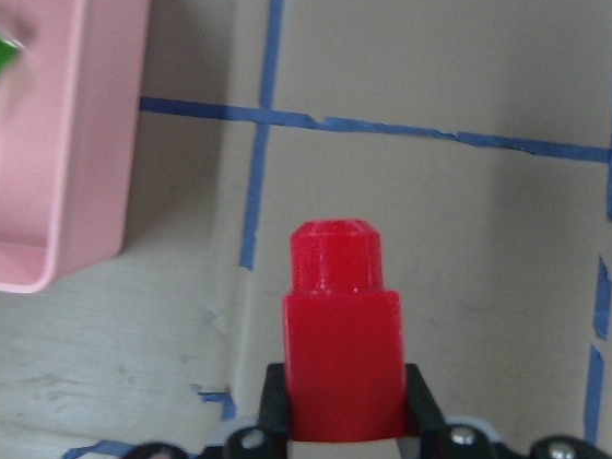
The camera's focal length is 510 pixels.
The longest visible dimension of the red block at 342,354 is 2.4 inches.
To grasp the red block at 342,354, the gripper must open about 1.3 inches.
Along the camera's viewing axis, the red block at 342,354 is 5.5 inches out.
